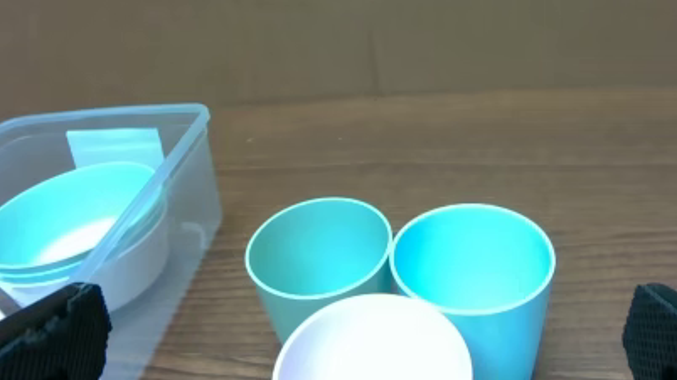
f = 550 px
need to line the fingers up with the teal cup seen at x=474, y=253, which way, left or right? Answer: Right.
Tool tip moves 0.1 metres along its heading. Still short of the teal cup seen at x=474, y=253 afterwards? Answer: Yes.
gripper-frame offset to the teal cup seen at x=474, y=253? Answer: Right: 0.061 metres, down: 0.117 metres and forward: 0.164 metres.
